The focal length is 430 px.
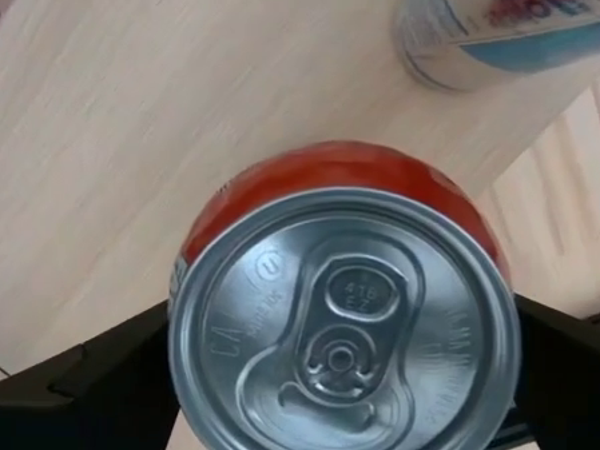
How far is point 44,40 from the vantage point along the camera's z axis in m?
0.18

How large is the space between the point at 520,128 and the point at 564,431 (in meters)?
0.13

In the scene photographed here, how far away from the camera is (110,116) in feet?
0.60

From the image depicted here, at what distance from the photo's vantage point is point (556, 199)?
31.7cm

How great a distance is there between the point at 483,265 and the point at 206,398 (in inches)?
2.08

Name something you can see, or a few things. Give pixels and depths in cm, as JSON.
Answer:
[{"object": "red can", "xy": [344, 315], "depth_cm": 7.4}]

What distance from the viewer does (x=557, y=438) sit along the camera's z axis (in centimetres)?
7.9

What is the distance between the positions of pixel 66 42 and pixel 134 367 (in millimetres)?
160

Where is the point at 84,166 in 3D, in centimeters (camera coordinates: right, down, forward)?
(-9.3, -2.6, 18.9)

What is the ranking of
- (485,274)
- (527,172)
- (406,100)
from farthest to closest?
(527,172) → (406,100) → (485,274)

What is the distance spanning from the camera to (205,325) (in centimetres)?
7.5

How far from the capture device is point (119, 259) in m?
0.20

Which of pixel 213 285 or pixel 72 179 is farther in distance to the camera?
pixel 72 179

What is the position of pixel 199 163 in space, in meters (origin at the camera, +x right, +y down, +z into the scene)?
(-0.042, -0.026, 0.185)

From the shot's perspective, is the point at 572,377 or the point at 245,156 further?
the point at 245,156

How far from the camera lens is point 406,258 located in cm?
7.2

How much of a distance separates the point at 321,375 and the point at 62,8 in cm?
18.3

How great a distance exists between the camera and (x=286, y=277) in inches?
2.90
